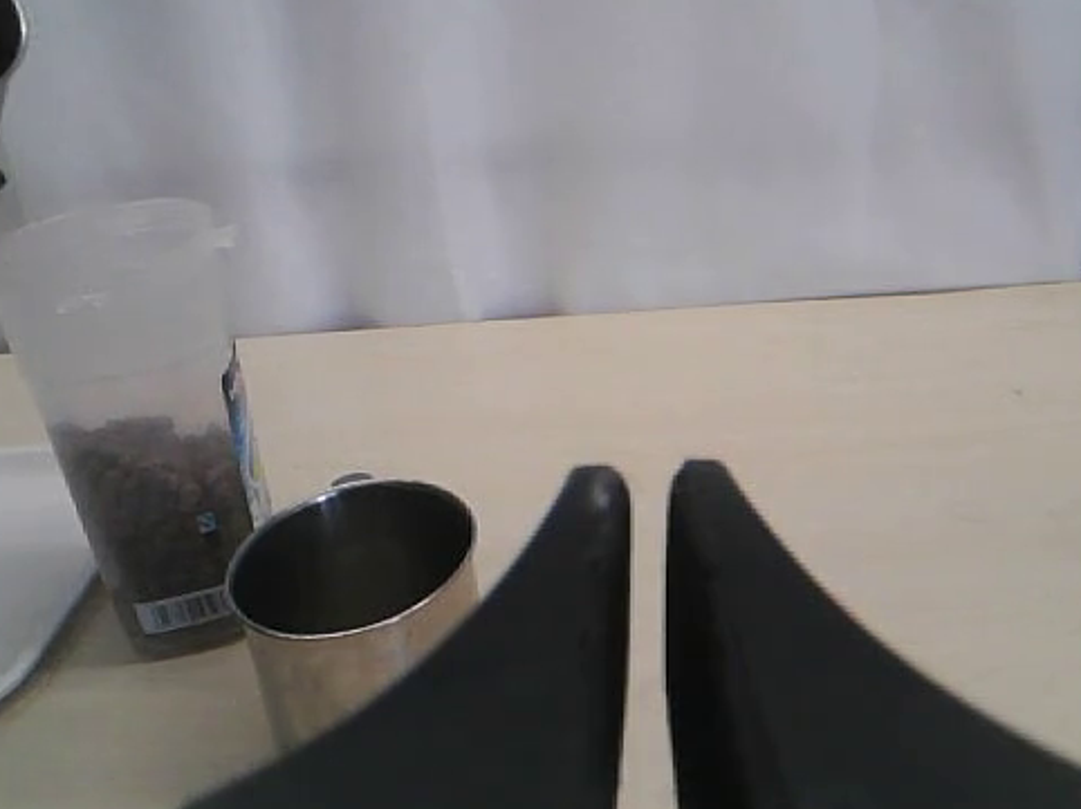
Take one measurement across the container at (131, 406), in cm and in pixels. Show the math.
True size ~ 18.5 cm
Edge pixels: (104, 204), (147, 657)
Size in the image = sqrt((147 - 104)**2 + (657 - 204)**2) = 455 px
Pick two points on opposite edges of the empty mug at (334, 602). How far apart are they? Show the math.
True size ~ 8.3 cm
Edge pixels: (252, 652), (475, 518)
Size in the image = sqrt((475 - 252)**2 + (652 - 518)**2) = 260 px
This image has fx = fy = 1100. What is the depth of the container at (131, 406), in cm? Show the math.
Distance = focal length * true size / size in the image = 1100 * 18.5 / 455 = 44.7 cm
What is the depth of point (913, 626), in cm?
43.7
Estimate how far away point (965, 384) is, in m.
0.611
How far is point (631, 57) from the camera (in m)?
0.650
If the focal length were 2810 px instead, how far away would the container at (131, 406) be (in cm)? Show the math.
Distance = focal length * true size / size in the image = 2810 * 18.5 / 455 = 114.3 cm
